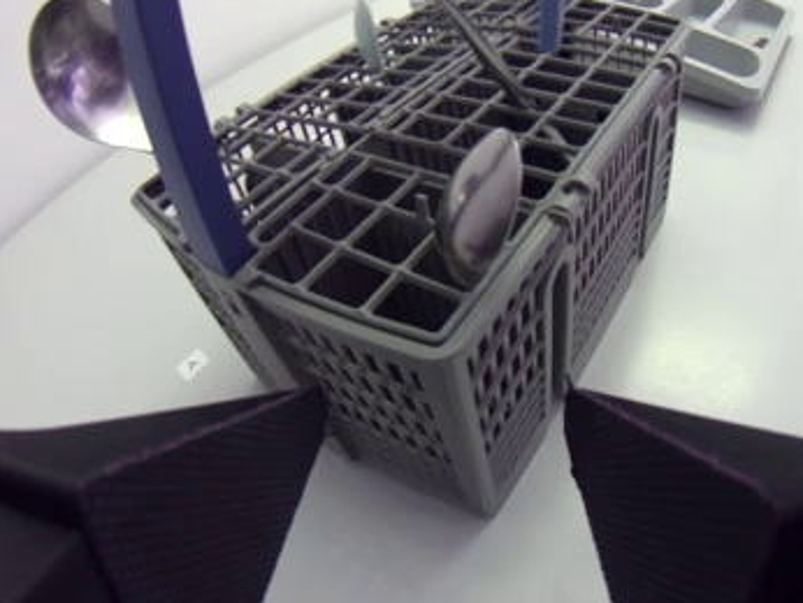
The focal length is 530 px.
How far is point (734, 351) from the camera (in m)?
0.225
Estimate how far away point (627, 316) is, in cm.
25.0
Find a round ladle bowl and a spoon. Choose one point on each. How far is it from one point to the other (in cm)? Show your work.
Round ladle bowl: at (82, 56), depth: about 12.9 cm
Spoon: at (481, 198), depth: about 11.0 cm
Difference across the image: about 13.7 cm
Depth difference = 12.9 - 11.0 = 1.9 cm
Total distance = sqrt(difference across the image^2 + depth difference^2) = sqrt(13.7^2 + 1.9^2) = 13.8 cm
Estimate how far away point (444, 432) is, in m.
0.132
